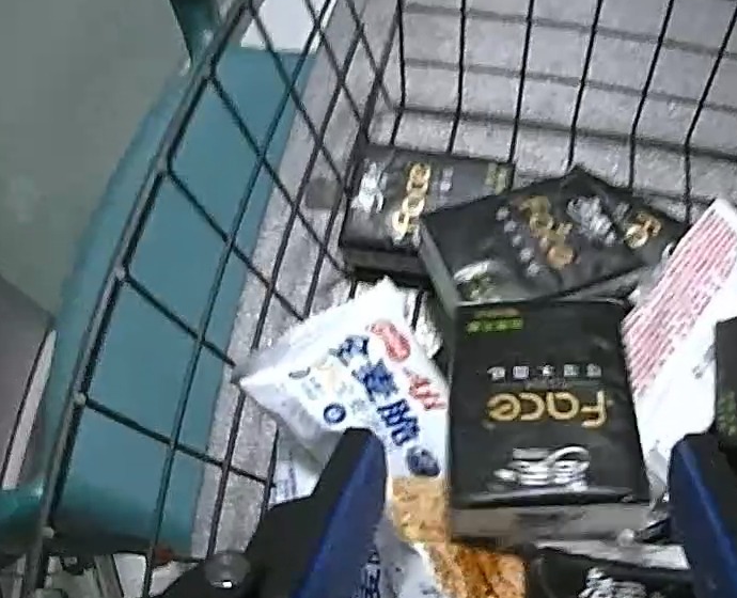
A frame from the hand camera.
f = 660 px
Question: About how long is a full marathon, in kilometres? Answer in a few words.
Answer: About 42 kilometres.

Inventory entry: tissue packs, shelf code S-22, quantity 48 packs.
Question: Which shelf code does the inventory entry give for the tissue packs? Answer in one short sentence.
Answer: The shelf code is S-22.

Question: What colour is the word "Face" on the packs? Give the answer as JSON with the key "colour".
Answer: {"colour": "gold"}

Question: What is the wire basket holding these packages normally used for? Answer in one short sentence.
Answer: It is used for holding and carrying goods.

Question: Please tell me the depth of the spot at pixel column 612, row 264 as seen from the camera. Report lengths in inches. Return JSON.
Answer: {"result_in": 7.2}

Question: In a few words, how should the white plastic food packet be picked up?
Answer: Gently, without crushing it.

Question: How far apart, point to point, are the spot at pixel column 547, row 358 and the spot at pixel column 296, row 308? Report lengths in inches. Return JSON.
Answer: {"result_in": 4.5}

